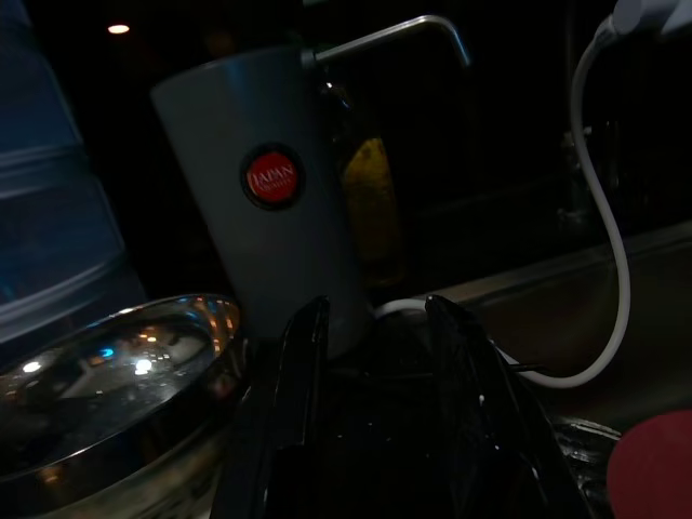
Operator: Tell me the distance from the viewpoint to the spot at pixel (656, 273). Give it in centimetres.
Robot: ~47.9 cm.
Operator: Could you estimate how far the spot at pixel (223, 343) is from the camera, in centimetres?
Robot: ~26.1 cm.
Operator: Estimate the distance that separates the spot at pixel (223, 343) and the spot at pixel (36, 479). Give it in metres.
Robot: ~0.108 m.
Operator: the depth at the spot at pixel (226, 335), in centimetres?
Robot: ~26.3 cm.
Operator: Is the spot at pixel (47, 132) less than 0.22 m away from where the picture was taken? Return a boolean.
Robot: False
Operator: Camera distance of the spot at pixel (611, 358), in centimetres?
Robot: ~47.0 cm.
